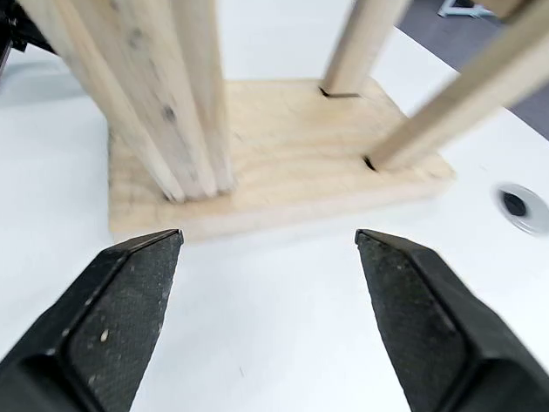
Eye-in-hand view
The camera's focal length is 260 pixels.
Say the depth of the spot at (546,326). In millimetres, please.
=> roughly 171 mm
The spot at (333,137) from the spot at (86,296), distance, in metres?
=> roughly 0.188 m
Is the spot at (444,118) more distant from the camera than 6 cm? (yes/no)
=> yes
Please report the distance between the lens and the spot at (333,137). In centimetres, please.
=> roughly 20.7 cm
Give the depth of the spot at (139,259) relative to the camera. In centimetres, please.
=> roughly 7.4 cm
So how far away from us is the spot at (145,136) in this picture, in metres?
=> roughly 0.106 m
